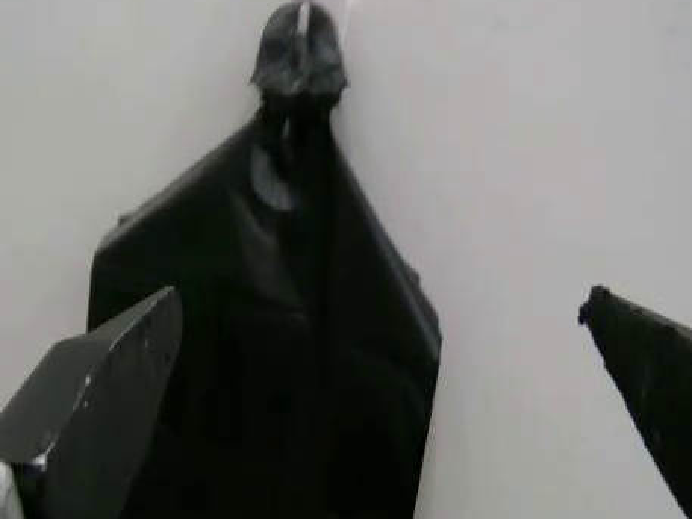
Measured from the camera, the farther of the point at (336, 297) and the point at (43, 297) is the point at (43, 297).
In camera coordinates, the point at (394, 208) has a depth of 16 inches.
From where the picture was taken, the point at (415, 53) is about 16 inches away.
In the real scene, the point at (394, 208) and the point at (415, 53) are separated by 4 inches, point to point.
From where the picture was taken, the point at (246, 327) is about 16 inches away.
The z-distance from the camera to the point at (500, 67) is 16 inches.
